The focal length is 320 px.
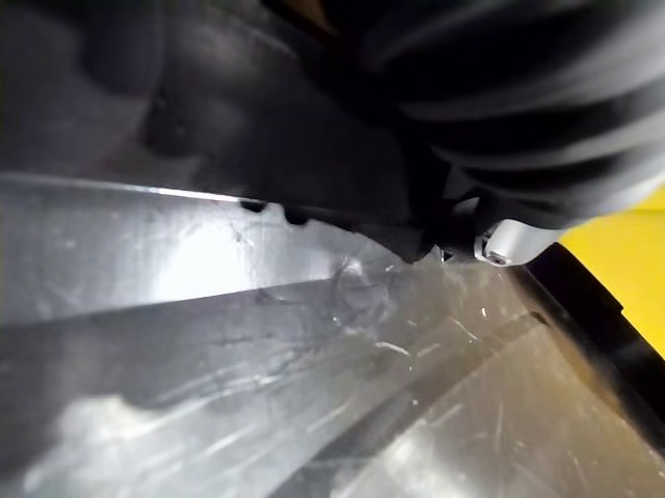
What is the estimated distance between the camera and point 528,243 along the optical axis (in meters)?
0.108

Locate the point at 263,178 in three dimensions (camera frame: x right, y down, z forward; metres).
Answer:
(-0.020, -0.023, 0.084)

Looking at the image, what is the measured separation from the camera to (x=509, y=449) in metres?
0.122

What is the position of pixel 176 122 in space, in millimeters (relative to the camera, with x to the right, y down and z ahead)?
(-34, -30, 67)

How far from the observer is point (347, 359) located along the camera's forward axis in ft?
0.322

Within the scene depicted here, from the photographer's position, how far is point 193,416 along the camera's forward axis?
2.66 inches

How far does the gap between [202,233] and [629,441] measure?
9.51 inches

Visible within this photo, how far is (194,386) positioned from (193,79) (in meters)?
0.063

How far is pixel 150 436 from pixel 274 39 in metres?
0.083

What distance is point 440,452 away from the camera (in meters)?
0.104

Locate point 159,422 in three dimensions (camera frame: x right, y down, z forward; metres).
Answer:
(-0.035, 0.030, 0.064)

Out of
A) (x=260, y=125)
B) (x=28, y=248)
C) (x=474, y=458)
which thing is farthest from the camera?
(x=474, y=458)

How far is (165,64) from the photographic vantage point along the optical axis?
0.061m

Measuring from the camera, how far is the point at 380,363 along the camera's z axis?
0.106m

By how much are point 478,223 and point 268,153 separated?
78 millimetres

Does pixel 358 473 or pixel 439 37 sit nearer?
pixel 439 37

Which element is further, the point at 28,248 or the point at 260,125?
the point at 260,125

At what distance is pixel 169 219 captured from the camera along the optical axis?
0.230 feet

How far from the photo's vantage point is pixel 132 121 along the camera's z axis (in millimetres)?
62

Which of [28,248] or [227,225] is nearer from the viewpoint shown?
[28,248]

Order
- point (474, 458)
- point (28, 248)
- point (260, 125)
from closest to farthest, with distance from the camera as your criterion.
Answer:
1. point (28, 248)
2. point (260, 125)
3. point (474, 458)
